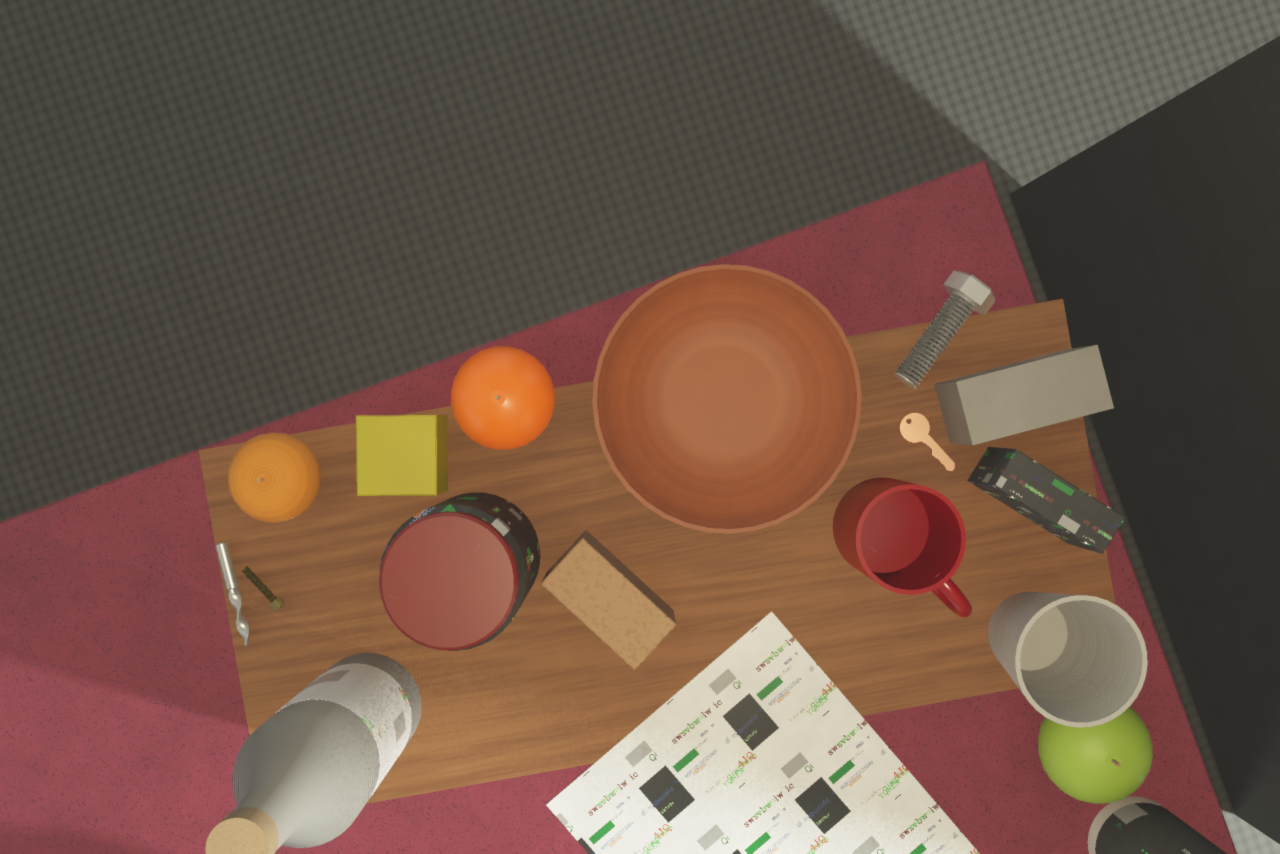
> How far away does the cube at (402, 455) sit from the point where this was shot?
0.86 m
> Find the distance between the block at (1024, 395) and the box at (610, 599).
0.30 m
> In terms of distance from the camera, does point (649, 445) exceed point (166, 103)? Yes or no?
no
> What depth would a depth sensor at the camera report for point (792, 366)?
0.91 m
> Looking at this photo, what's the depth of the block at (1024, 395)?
0.85 m
